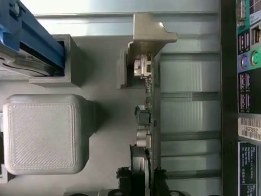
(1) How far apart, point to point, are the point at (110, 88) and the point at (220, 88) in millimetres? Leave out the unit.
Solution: 105
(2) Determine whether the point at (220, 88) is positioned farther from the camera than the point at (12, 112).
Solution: Yes.
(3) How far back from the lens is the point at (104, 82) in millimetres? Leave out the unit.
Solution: 218
